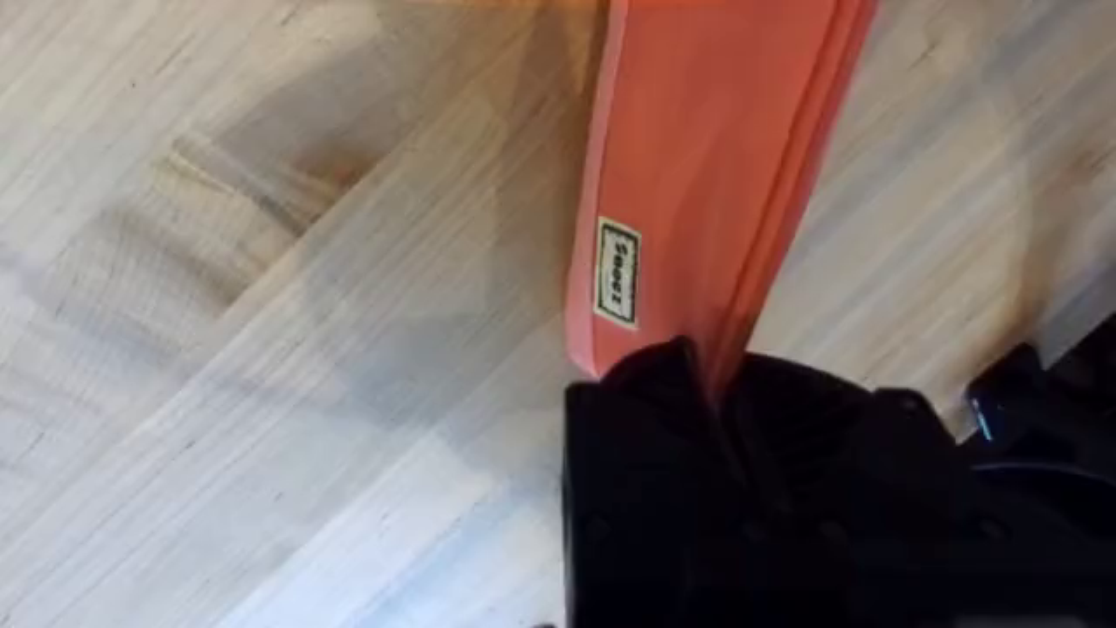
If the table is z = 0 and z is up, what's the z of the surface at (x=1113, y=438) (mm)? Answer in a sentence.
Its height is 64 millimeters.
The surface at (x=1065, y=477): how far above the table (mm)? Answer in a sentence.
It's 54 millimeters up.
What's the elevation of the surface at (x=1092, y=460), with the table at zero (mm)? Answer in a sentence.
It's 62 millimeters up.
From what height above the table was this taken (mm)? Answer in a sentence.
The camera is at 225 millimeters.
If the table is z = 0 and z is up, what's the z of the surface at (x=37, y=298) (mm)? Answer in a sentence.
It's 0 millimeters up.
